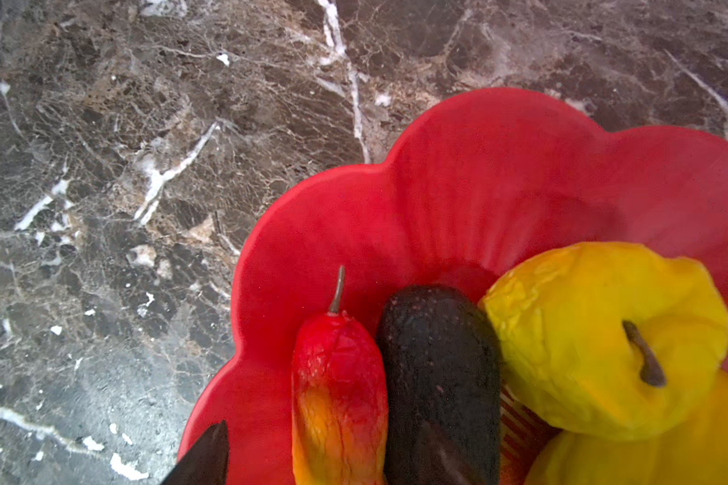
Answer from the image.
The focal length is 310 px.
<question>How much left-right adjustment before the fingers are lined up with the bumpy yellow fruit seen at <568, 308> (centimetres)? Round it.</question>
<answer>right by 8 centimetres</answer>
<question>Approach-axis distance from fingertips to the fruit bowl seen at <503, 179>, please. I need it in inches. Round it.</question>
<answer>~3 inches</answer>
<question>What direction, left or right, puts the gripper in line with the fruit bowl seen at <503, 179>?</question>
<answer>right</answer>
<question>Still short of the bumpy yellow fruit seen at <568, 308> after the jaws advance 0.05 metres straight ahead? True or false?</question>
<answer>false</answer>
